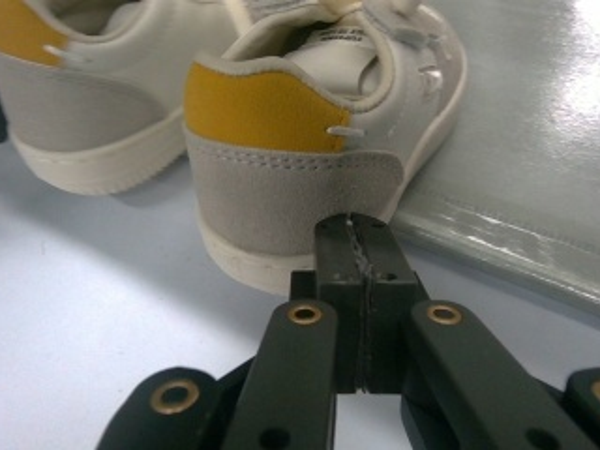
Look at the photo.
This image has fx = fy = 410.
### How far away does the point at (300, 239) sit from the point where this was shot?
About 101 mm.

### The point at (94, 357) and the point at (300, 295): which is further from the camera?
The point at (94, 357) is the more distant one.

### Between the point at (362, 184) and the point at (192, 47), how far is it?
They're about 96 mm apart.

